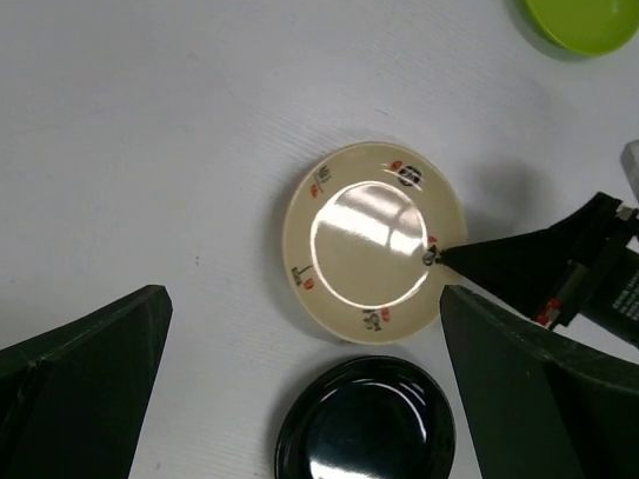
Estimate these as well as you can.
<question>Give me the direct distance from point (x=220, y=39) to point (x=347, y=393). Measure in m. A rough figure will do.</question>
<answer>around 0.28 meters</answer>
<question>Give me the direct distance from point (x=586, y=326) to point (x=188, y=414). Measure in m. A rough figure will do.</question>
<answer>around 0.36 meters</answer>
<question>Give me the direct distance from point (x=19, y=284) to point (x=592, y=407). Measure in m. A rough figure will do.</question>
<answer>around 0.33 meters</answer>
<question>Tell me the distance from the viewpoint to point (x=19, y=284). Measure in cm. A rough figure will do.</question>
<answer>around 30 centimeters</answer>
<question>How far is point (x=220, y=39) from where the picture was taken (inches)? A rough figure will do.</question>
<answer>around 13 inches</answer>
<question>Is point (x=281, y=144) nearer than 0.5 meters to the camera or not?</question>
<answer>yes</answer>
